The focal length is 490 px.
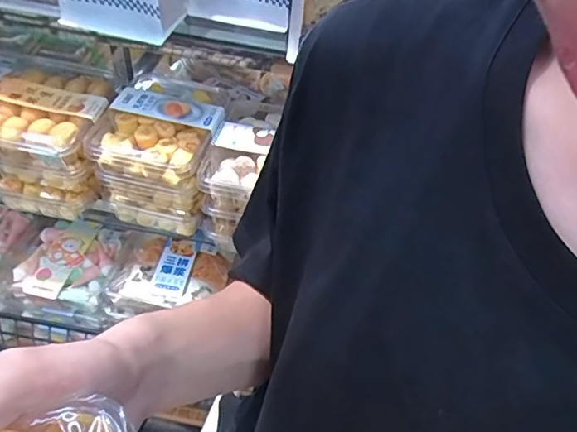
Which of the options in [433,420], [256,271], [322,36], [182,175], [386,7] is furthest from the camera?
[182,175]

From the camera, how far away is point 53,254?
3.023 ft

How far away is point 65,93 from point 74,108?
0.145 ft

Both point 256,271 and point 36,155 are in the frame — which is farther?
point 36,155

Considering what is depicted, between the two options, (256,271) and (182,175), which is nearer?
(256,271)

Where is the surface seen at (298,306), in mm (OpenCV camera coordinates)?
(7, 58, 311)

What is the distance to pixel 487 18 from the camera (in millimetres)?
223

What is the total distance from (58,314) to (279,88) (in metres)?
0.923

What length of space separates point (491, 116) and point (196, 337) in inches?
8.57

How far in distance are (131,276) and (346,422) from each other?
25.41 inches

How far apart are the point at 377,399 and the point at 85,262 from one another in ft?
2.589

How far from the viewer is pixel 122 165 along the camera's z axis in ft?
2.333

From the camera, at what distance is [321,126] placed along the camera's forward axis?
29.7 cm

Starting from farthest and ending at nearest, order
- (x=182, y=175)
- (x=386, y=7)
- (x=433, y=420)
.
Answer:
1. (x=182, y=175)
2. (x=386, y=7)
3. (x=433, y=420)

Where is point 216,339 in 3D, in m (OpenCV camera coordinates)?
(-0.049, 0.085, 0.332)

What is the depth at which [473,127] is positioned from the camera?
0.694ft

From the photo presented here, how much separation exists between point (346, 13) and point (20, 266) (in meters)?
0.828

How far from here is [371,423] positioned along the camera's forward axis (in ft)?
0.837

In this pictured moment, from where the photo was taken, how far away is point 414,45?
9.86 inches

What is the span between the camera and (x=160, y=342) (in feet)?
0.929

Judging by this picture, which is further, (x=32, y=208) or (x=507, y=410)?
(x=32, y=208)

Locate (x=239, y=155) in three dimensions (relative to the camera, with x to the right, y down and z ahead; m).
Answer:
(-0.072, -0.089, 0.711)

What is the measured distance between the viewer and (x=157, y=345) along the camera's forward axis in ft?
0.915
